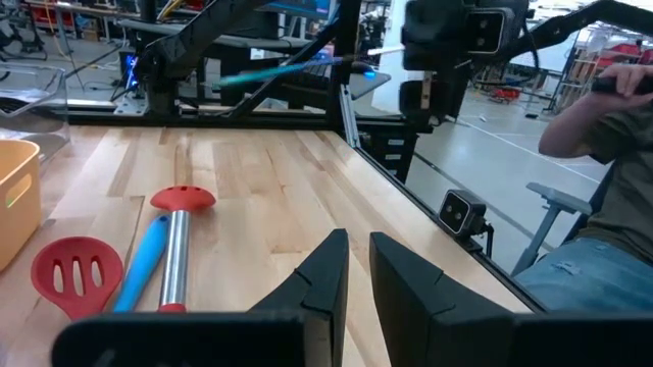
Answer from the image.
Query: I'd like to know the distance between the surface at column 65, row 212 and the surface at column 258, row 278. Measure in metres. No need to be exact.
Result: about 0.23 metres
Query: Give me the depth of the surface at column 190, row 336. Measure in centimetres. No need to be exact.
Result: about 4 centimetres
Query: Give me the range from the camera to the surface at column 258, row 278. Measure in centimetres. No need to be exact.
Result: about 31 centimetres
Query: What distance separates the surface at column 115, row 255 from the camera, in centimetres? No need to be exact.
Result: about 27 centimetres
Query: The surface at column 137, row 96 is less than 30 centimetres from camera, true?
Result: no
